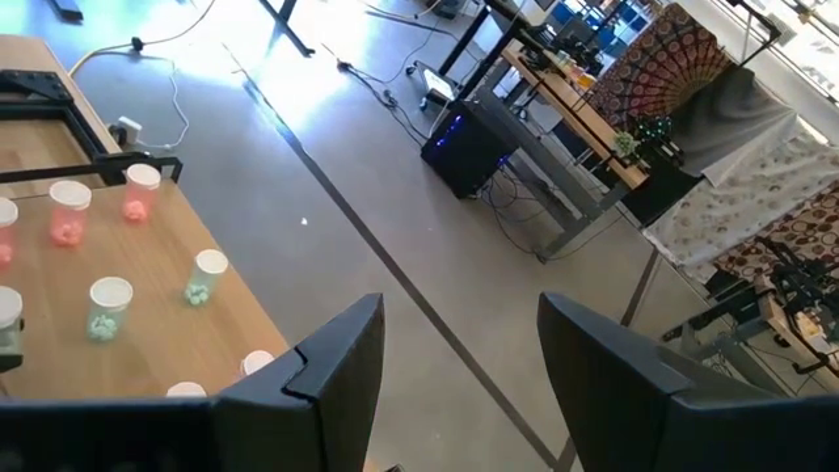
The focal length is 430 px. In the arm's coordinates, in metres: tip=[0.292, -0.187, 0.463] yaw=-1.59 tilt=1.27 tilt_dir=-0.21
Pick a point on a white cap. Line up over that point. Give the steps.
White cap: pixel (71, 194)
Where the gripper would land: below the picture
Error right in the picture ~ -0.196 m
Error up in the picture ~ 0.209 m
Picture right, in the arm's axes = (cos(yaw), sin(yaw)) = (cos(-1.59), sin(-1.59)) = (-0.019, -1.000)
Picture up, in the arm's axes = (-sin(yaw), cos(yaw)) = (1.000, -0.019)
Move = error right * picture right + error up * picture up = -0.196 * (-0.019, -1.000) + 0.209 * (1.000, -0.019) = (0.213, 0.192) m
New position = tip + move = (0.292, -0.187) + (0.213, 0.192) = (0.505, 0.005) m
Distance to move = sqrt(0.213**2 + 0.192**2) = 0.287 m
Lined up before the move (within 0.02 m)? 0.287 >= 0.02, so no
